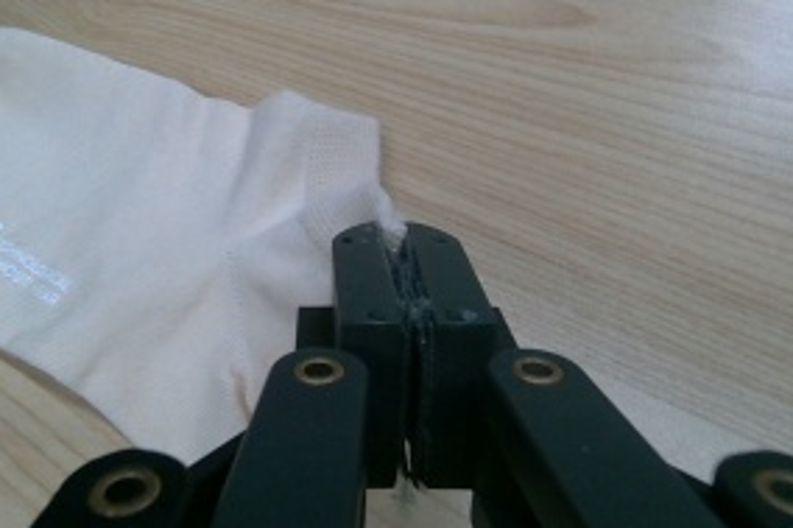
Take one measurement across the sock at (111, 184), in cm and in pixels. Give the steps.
Actual size ≈ 8.5 cm
Edge pixels: (6, 351), (176, 82)
Size in the image = √((176 − 6)² + (351 − 82)²) = 318 px
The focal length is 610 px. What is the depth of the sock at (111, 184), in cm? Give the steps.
Depth = focal length × actual size / size in the image = 610 × 8.5 / 318 = 16.3 cm
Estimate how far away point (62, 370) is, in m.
0.139
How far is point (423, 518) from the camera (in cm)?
11.3
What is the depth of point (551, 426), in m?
0.062
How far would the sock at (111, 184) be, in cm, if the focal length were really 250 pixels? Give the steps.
Depth = focal length × actual size / size in the image = 250 × 8.5 / 318 = 6.7 cm
